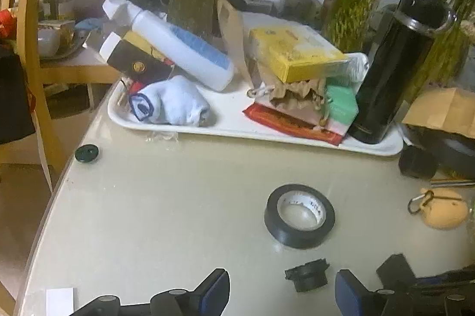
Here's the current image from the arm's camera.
Is the breadth of the black tape roll located at x=294, y=193 smaller than 5 centimetres?
no
Not the pixel distance, the real one: how far is the black tape roll located at x=294, y=193 from the white tray located at x=229, y=122?
14.6 centimetres
what depth is the white tray located at x=229, y=122 at
41.1 centimetres
